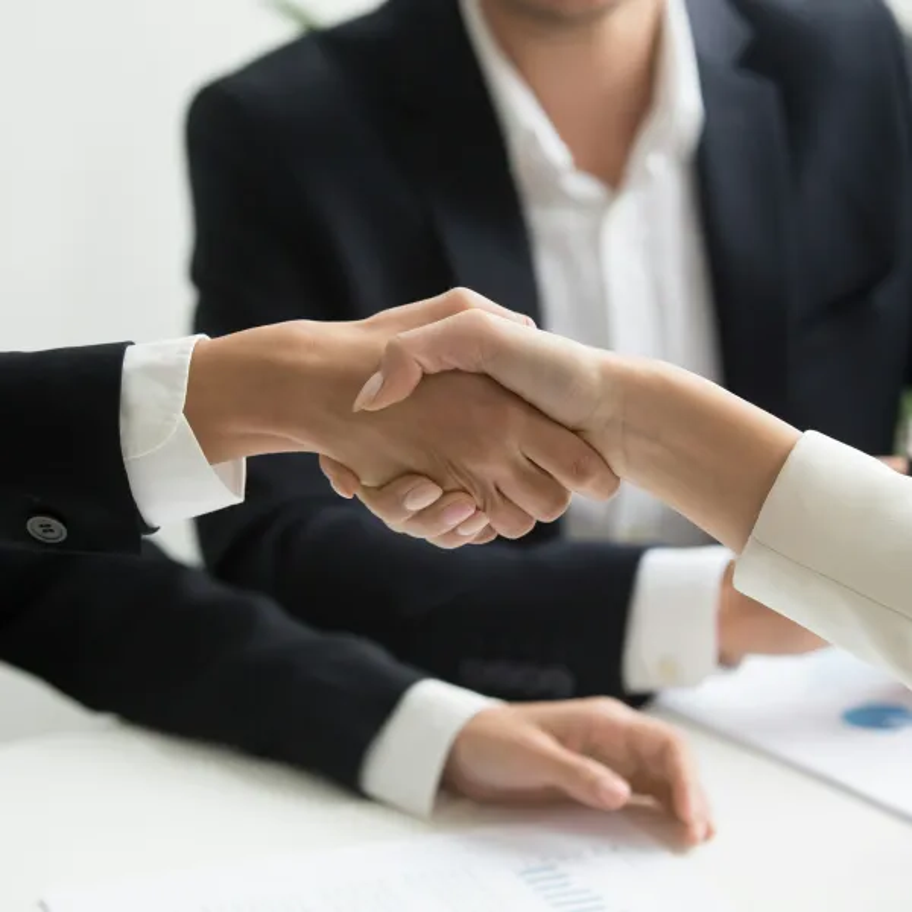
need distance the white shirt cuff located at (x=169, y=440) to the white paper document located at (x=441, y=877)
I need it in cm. Roughly 21.7 centimeters.
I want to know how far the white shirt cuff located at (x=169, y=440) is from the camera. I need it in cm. Roughly 91.7 centimeters.
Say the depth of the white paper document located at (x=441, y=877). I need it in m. Roughly 0.861 meters.
